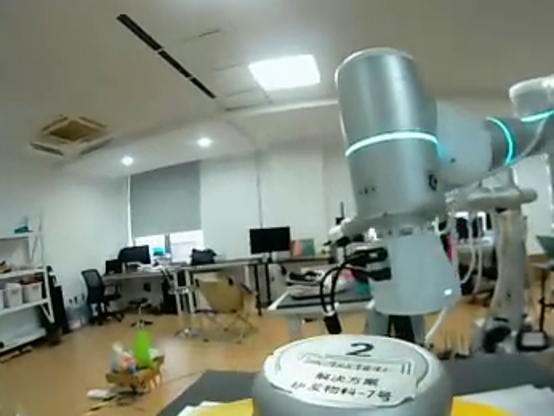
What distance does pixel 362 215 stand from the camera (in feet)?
1.081

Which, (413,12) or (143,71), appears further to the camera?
(143,71)

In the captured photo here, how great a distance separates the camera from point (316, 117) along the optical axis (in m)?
4.257

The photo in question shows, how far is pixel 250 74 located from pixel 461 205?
251.1 cm

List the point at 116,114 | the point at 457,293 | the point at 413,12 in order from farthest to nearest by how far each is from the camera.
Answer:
the point at 116,114 > the point at 413,12 > the point at 457,293

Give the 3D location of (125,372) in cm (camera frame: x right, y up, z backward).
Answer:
(-118.2, -111.7, -211.2)

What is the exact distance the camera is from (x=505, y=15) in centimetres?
186.8

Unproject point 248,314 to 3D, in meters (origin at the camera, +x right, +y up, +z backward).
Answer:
(-0.401, -1.375, -4.307)

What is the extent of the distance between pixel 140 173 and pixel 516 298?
5950 millimetres

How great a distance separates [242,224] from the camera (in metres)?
5.372

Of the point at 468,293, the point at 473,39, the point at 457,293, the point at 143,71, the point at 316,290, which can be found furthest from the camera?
the point at 468,293

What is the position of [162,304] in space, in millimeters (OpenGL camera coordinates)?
(-1902, -1463, -5107)

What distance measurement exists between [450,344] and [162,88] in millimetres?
3600

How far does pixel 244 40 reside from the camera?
8.397 feet

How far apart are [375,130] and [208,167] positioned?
5.466m

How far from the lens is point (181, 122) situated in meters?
4.244

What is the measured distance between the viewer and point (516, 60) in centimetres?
248.4

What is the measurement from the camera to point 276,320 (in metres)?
4.209

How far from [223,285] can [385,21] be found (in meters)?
2.849

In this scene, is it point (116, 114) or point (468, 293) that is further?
point (468, 293)

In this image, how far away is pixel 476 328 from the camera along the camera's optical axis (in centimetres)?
191.2

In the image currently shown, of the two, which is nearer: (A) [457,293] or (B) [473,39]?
(A) [457,293]

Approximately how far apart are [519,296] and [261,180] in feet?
13.826
